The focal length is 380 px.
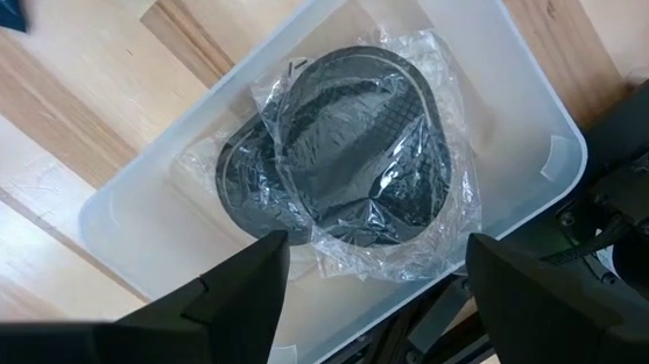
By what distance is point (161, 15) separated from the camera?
0.192 m

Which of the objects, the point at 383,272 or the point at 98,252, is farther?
the point at 98,252

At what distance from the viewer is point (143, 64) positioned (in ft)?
0.656

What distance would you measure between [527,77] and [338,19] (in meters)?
0.108

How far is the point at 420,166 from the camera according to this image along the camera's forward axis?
164mm

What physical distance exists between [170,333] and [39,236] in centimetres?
23.9

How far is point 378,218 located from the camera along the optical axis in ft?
0.554

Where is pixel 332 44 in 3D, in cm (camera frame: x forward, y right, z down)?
(19.7, 0.5, -7.1)

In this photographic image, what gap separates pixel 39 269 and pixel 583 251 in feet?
1.042

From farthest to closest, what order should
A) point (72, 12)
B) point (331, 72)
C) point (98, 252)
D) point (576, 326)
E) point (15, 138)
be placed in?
point (98, 252) > point (15, 138) > point (72, 12) > point (331, 72) > point (576, 326)

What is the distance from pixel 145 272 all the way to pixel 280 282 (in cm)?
18.3

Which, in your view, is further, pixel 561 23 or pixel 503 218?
pixel 561 23

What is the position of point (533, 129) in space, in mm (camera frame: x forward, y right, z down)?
(214, 121, -30)

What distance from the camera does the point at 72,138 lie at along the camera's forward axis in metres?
0.214

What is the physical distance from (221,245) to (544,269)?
0.195 m

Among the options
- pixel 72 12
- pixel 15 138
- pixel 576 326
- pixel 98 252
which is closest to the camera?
pixel 576 326

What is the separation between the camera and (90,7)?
190mm

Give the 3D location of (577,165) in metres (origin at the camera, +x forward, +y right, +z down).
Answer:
(0.152, 0.105, -0.007)

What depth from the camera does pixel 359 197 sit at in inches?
6.62

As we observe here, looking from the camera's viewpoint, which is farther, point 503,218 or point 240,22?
point 240,22

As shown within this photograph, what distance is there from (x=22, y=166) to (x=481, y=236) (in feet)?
0.795

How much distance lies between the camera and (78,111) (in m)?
0.208

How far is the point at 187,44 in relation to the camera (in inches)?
7.75
